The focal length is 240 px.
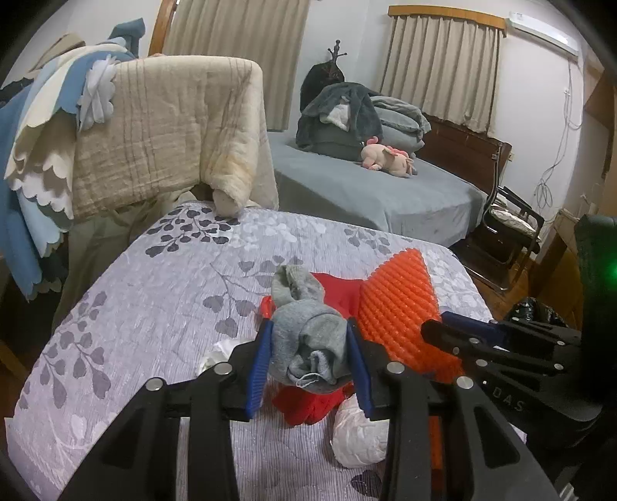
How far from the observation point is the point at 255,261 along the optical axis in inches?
12.06

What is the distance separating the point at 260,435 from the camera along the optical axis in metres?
0.139

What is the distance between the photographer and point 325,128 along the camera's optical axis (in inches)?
50.07

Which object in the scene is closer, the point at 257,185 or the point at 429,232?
the point at 257,185

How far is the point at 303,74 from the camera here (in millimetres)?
2132

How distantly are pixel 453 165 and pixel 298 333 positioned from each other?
8.424ft

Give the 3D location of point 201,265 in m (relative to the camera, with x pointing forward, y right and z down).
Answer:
(0.279, -0.136, 0.004)

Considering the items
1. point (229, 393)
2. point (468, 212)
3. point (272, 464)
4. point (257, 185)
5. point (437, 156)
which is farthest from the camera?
point (437, 156)

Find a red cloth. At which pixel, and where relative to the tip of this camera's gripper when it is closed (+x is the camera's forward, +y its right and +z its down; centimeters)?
(331,287), offset (13.7, 2.7, -0.6)

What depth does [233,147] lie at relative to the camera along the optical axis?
356 millimetres

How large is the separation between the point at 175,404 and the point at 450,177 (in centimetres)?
216.6

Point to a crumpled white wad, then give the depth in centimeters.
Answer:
(358, 435), 12.4 centimeters

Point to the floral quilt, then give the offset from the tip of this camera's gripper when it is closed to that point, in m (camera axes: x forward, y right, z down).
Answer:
[154,292], offset (0.096, -0.175, -0.001)

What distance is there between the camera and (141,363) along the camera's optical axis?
0.158 meters

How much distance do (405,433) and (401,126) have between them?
1.537m

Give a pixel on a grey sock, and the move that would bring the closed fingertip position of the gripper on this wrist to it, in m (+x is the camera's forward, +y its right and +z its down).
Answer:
(308,339), offset (-0.026, 0.000, 0.000)

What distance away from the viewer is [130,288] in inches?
8.71

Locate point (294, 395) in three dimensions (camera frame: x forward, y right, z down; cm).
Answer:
(14.6, -1.0, 9.2)

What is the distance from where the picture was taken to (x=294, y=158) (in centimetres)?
105.6

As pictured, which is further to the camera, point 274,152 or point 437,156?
point 437,156

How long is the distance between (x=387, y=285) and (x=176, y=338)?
21.1 centimetres
